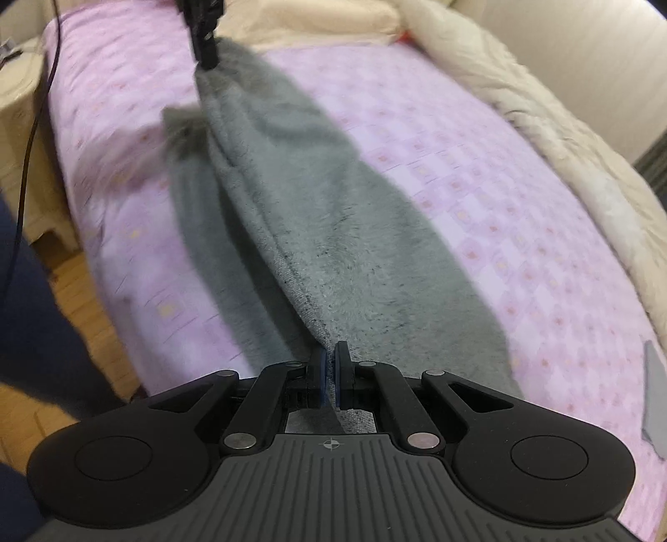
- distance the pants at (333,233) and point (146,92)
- 33.9 cm.
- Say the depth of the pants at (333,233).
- 23.0 cm.
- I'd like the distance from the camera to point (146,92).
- 30.5 cm.
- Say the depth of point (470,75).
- 59.2 cm.
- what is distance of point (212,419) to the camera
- 6.8 cm.
